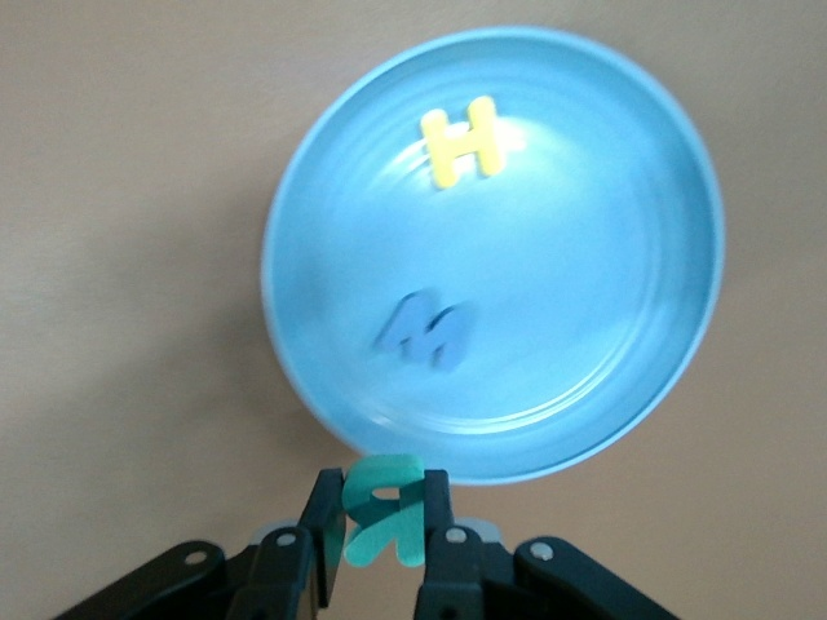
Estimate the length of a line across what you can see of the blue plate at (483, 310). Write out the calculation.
Physical size ≈ 19.3 cm
Opposite edges: (281, 187), (709, 317)
Size in the image = sqrt((709 - 281)^2 + (317 - 187)^2) = 447 px
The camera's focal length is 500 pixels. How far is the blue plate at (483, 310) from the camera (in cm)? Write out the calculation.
Depth = focal length * physical size / size in the image = 500 * 19.3 / 447 = 21.6 cm
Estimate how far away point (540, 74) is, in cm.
20.2
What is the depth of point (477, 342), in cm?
24.1
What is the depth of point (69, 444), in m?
0.243
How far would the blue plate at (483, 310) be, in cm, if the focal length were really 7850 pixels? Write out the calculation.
Depth = focal length * physical size / size in the image = 7850 * 19.3 / 447 = 338.9 cm
